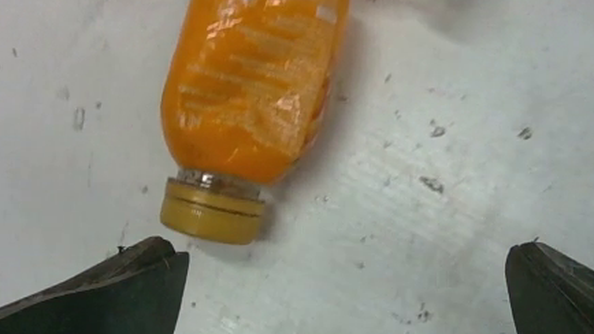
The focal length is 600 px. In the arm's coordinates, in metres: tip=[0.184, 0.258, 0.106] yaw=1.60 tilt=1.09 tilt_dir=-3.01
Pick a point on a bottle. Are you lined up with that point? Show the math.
Bottle: pixel (249, 80)
Going straight down, the gripper lands at: (393, 273)
Offset right in the image ≈ -0.050 m
Offset up in the image ≈ 0.071 m
Image right, in the arm's axes = (cos(yaw), sin(yaw)) = (cos(1.60), sin(1.60)) = (-0.029, 1.000)
Image up, in the arm's axes = (-sin(yaw), cos(yaw)) = (-1.000, -0.029)
Move = offset right × image right + offset up × image up = -0.050 × (-0.029, 1.000) + 0.071 × (-1.000, -0.029) = (-0.070, -0.052) m
Target = tip + move = (0.184, 0.258) + (-0.070, -0.052) = (0.114, 0.206) m
Length of the move = √((-0.070)² + (-0.052)²) = 0.087 m
Lined up (within 0.02 m)? 0.087 ≥ 0.02, so no
